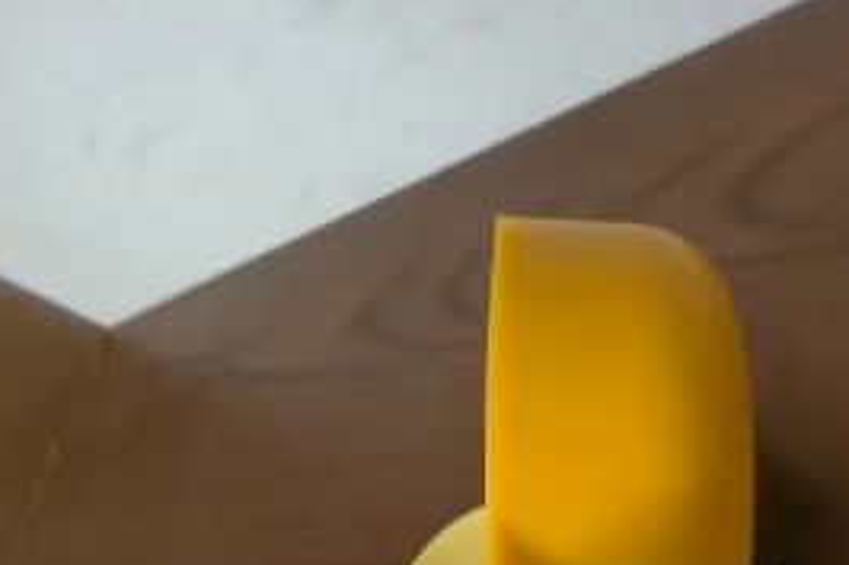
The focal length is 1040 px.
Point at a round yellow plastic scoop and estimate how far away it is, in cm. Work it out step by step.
Location: (617, 362)
Opposite edges: (486, 461), (751, 461)
Span in the image = 751 - 486 = 265 px
Physical span ~ 3.0 cm
Depth = focal length * physical span / span in the image = 1040 * 3.0 / 265 = 11.8 cm
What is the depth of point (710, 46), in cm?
52.5
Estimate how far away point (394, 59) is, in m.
0.592
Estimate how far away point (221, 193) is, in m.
0.776
